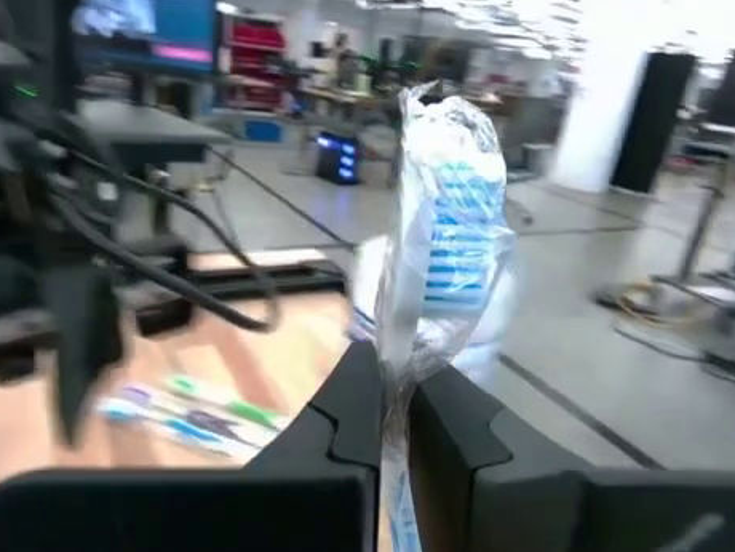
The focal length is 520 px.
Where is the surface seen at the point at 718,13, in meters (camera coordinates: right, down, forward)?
(3.294, -2.468, 5.029)

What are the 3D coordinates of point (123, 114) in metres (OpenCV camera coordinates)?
(-0.597, -0.395, 1.236)

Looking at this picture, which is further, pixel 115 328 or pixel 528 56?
pixel 528 56

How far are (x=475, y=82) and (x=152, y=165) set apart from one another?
5.002m

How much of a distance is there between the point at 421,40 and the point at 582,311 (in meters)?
3.531

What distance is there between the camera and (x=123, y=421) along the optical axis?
46.7 centimetres

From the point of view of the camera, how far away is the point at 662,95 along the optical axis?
18.672ft

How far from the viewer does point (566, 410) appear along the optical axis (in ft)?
7.234

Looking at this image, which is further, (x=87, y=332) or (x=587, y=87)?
(x=587, y=87)

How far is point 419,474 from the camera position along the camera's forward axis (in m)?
0.082

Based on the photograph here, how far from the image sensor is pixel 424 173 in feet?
0.282

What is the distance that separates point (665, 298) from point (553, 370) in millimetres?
1515

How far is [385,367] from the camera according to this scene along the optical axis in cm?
9.0

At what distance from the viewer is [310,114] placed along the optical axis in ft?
19.778

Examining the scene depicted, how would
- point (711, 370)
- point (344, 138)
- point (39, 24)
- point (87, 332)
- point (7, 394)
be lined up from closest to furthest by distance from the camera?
point (87, 332) < point (39, 24) < point (7, 394) < point (711, 370) < point (344, 138)

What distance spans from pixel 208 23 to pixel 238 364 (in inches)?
24.51

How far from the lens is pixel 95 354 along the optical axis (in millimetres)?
229

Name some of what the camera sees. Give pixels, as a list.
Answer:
- handle (392,404)
